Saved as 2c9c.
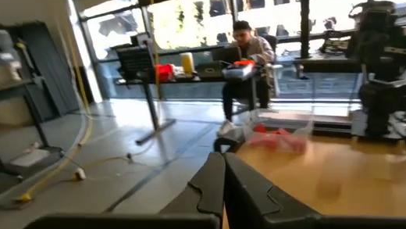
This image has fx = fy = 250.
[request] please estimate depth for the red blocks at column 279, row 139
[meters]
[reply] 0.74
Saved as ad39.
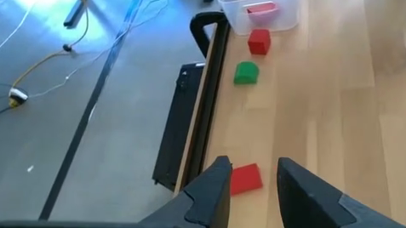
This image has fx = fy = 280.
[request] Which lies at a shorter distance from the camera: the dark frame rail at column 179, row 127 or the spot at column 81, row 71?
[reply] dark frame rail at column 179, row 127
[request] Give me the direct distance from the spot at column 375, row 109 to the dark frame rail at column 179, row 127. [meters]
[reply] 0.63
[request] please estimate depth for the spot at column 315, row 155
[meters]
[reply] 0.35
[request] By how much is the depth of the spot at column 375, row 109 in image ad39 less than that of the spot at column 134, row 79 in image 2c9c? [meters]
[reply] 2.33
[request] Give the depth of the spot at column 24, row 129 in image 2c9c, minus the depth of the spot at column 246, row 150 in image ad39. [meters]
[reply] 3.69
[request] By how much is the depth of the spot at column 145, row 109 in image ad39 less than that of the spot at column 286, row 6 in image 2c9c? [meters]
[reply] 1.42
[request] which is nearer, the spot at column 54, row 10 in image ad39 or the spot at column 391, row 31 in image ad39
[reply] spot at column 391, row 31 in image ad39
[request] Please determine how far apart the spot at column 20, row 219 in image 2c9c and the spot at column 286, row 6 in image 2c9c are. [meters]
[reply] 3.50
